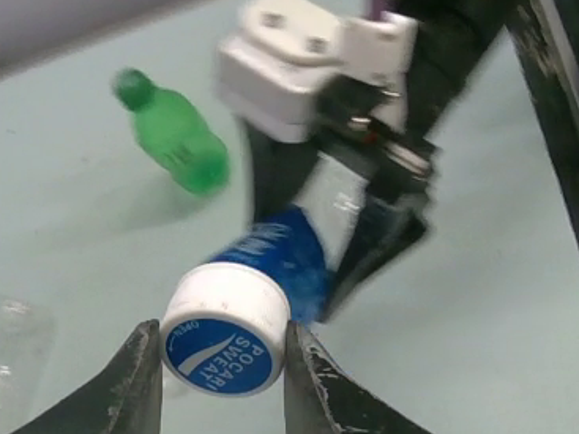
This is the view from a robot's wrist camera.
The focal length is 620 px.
Pushing the blue-labelled bottle @ (231, 311) over toward the green cap @ (131, 87): right or left, camera view? Format: JSON Answer: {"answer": "left"}
If the image were displayed upside down on a monitor, which of the green bottle @ (174, 134) or the blue-labelled bottle @ (231, 311) would a viewer see further down the screen? Format: JSON Answer: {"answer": "the green bottle"}
If the green bottle @ (174, 134) were pushed directly away from the centre of the photo, which way would it move in the image, left or right? Format: JSON Answer: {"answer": "left"}
If this photo were mirrored left-to-right, would the green cap @ (131, 87) then appear to the right of the blue-labelled bottle @ (231, 311)? Format: JSON Answer: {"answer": "yes"}
If detections are sorted by top-left-origin y in descending order, which comes first, the green bottle @ (174, 134) or the blue-labelled bottle @ (231, 311)? Format: JSON Answer: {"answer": "the blue-labelled bottle"}
